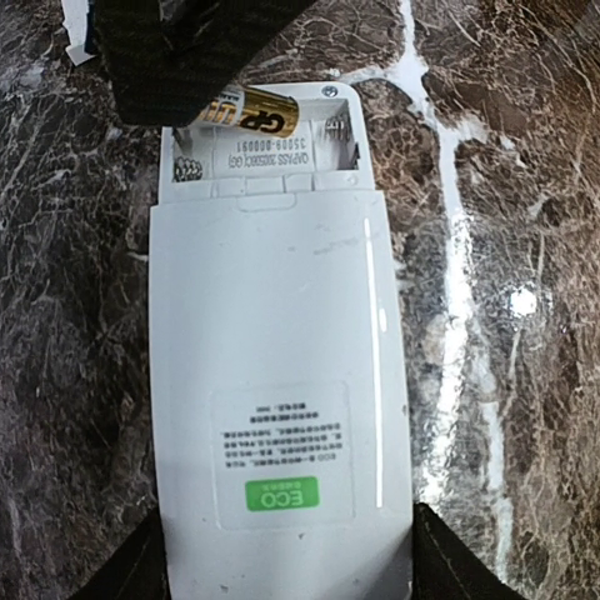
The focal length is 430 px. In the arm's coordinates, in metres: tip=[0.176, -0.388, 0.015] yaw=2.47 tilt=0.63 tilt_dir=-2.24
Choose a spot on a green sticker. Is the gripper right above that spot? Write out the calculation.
Green sticker: pixel (271, 494)
Going straight down, the gripper lands at: (292, 528)
Gap right in the image: about -0.004 m
Gap up in the image: about 0.012 m
Image right, in the arm's axes = (cos(yaw), sin(yaw)) = (cos(2.47), sin(2.47)) = (-0.783, 0.622)
Image up, in the arm's axes = (-sin(yaw), cos(yaw)) = (-0.622, -0.783)
Move = gap right * image right + gap up * image up = -0.004 * (-0.783, 0.622) + 0.012 * (-0.622, -0.783) = (-0.004, -0.012) m
Goal = tip + move = (0.176, -0.388) + (-0.004, -0.012) = (0.172, -0.400) m
Distance to move = sqrt((-0.004)^2 + (-0.012)^2) = 0.013 m
Lined up (within 0.02 m)? 0.013 < 0.02, so yes
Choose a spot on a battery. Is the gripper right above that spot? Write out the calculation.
Battery: pixel (251, 109)
Going straight down, the gripper lands at: (292, 528)
Gap right in the image: about -0.007 m
Gap up in the image: about 0.092 m
Image right, in the arm's axes = (cos(yaw), sin(yaw)) = (cos(2.47), sin(2.47)) = (-0.783, 0.622)
Image up, in the arm's axes = (-sin(yaw), cos(yaw)) = (-0.622, -0.783)
Move = gap right * image right + gap up * image up = -0.007 * (-0.783, 0.622) + 0.092 * (-0.622, -0.783) = (-0.052, -0.076) m
Goal = tip + move = (0.176, -0.388) + (-0.052, -0.076) = (0.124, -0.464) m
Distance to move = sqrt((-0.052)^2 + (-0.076)^2) = 0.092 m
Lined up (within 0.02 m)? 0.092 >= 0.02, so no
